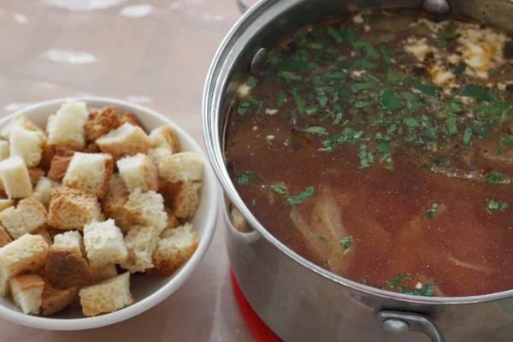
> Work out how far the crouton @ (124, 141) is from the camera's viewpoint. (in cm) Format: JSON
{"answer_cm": 43.8}
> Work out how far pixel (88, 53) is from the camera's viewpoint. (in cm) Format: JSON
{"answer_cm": 54.5}
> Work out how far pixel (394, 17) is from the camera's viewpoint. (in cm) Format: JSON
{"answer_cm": 47.6}
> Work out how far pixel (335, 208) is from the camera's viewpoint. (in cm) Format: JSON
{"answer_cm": 39.3}
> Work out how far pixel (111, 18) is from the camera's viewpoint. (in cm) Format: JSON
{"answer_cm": 56.6}
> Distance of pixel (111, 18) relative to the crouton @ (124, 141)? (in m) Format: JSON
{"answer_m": 0.152}
